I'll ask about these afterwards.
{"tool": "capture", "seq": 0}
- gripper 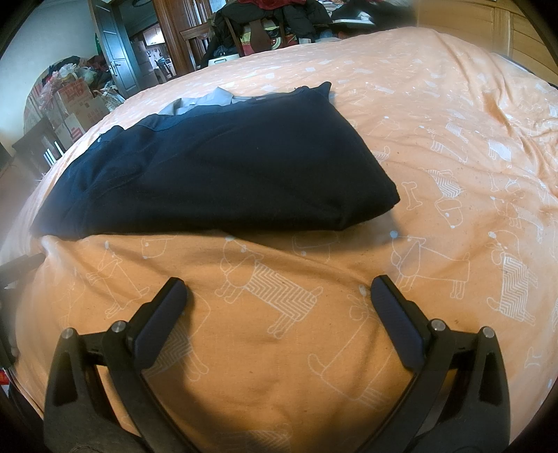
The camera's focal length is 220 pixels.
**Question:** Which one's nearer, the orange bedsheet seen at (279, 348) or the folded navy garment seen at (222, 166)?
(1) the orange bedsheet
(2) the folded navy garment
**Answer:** (1) the orange bedsheet

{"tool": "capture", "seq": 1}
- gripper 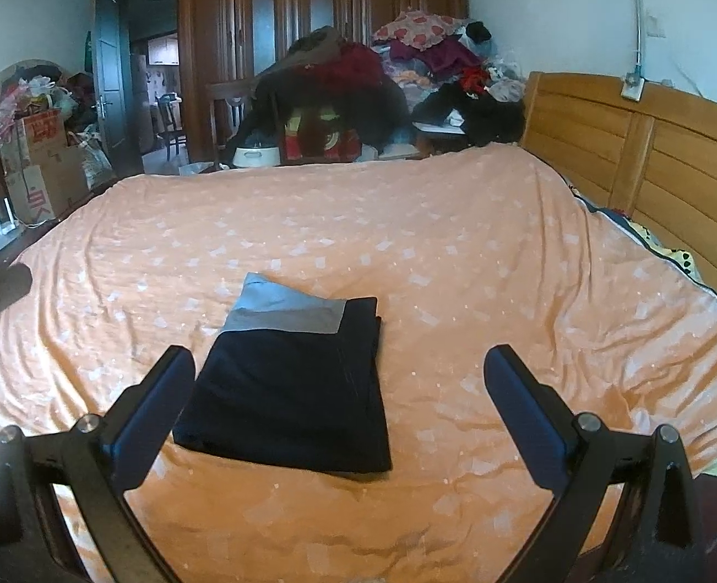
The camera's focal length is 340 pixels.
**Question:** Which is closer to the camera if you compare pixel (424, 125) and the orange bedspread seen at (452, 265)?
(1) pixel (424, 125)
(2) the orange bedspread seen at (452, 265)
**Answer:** (2) the orange bedspread seen at (452, 265)

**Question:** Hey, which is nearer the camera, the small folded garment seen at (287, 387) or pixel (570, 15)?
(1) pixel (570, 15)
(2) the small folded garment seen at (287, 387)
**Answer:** (2) the small folded garment seen at (287, 387)

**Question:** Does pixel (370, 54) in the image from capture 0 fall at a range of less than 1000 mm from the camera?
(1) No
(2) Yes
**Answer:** (2) Yes

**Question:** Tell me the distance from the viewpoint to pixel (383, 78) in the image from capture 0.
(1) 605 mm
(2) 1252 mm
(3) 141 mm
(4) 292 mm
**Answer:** (4) 292 mm

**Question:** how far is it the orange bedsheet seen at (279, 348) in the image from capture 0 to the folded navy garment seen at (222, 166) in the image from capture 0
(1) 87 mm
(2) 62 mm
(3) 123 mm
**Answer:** (3) 123 mm

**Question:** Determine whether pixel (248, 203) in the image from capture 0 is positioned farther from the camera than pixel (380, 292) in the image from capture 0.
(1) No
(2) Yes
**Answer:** (2) Yes

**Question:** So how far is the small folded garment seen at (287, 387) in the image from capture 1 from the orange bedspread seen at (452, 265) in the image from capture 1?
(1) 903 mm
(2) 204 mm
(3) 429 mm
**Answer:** (3) 429 mm

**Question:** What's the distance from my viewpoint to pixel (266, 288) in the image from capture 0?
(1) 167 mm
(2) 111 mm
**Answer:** (2) 111 mm

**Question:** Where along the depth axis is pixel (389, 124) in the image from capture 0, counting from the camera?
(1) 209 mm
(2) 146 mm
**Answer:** (1) 209 mm

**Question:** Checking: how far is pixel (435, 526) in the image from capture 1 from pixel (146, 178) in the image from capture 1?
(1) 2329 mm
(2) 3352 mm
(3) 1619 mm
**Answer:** (3) 1619 mm

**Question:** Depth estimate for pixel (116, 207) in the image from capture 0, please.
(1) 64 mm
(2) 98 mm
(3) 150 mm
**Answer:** (3) 150 mm

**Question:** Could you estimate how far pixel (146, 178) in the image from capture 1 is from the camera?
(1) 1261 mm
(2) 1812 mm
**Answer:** (1) 1261 mm

